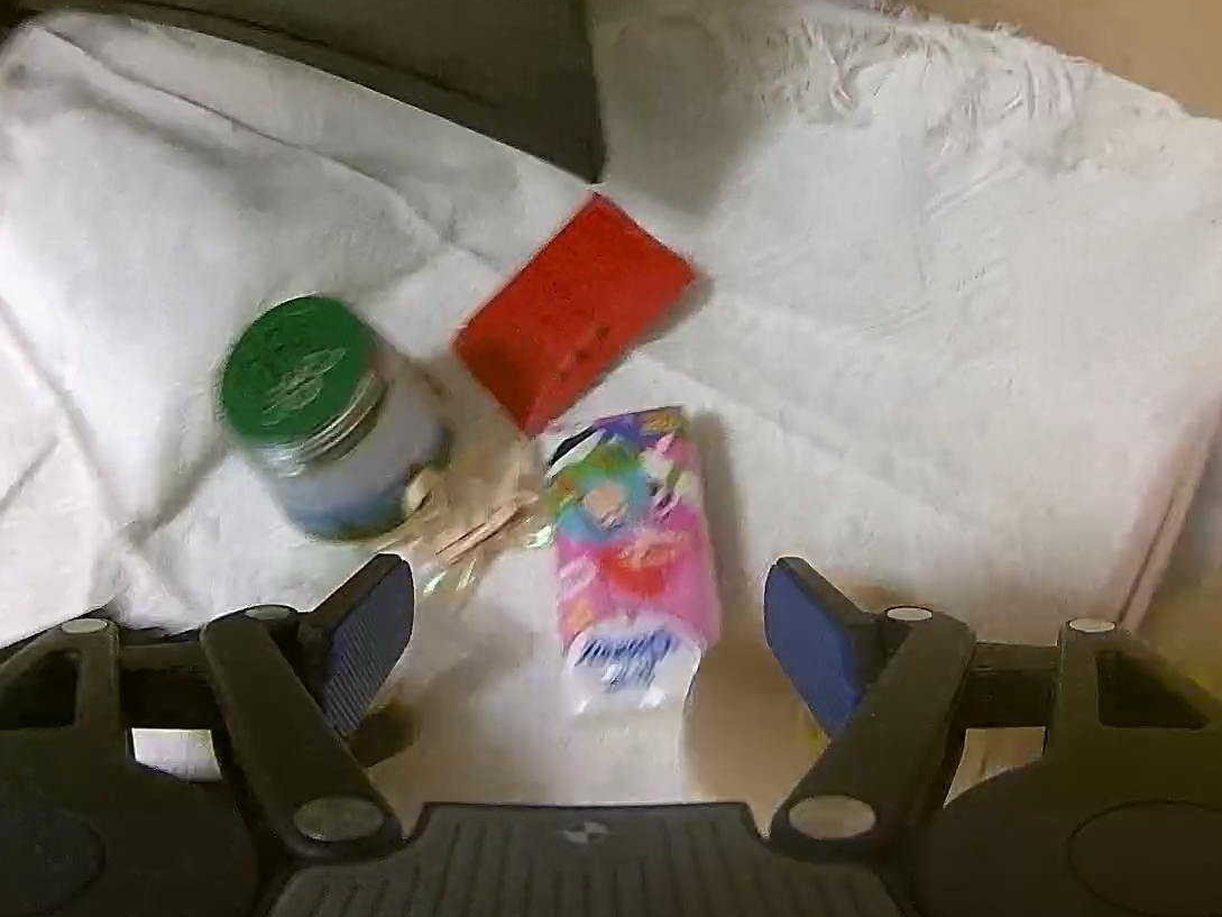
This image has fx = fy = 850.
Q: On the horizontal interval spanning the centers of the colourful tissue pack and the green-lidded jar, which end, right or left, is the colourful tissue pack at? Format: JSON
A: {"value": "right"}
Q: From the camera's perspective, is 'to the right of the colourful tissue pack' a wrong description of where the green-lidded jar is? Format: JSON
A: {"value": "yes"}
